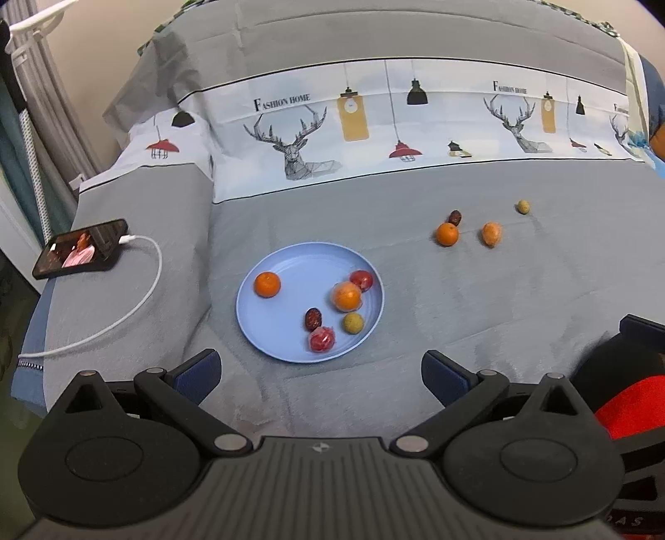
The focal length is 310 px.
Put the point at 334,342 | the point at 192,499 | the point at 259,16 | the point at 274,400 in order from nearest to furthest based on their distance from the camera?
the point at 192,499 → the point at 274,400 → the point at 334,342 → the point at 259,16

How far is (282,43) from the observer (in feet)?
1.721

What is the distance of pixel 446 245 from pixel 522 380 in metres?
0.242

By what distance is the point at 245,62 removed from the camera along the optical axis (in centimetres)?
53.5

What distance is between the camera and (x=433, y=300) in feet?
1.333

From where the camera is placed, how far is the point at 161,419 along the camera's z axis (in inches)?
2.80

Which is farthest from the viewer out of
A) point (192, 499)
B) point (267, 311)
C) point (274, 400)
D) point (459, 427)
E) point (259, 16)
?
point (259, 16)

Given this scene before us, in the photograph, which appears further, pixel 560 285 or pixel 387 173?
pixel 387 173

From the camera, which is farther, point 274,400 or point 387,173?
point 387,173

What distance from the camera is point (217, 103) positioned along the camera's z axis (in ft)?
1.893

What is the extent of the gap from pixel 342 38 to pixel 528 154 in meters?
0.538

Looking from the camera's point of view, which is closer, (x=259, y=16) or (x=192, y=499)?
(x=192, y=499)

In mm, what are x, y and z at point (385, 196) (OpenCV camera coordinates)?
(116, -152, 562)

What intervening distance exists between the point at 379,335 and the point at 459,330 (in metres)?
0.107

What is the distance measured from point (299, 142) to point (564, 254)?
594 mm

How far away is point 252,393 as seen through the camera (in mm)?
322

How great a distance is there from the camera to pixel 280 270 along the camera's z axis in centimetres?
45.7

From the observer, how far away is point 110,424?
0.055 metres

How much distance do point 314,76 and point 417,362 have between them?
0.609 meters

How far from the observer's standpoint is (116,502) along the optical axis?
34mm

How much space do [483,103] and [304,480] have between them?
0.869 m

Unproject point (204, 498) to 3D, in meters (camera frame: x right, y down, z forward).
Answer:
(-0.021, 0.039, 0.041)

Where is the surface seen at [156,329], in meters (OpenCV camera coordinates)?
(-0.175, 0.054, 0.287)
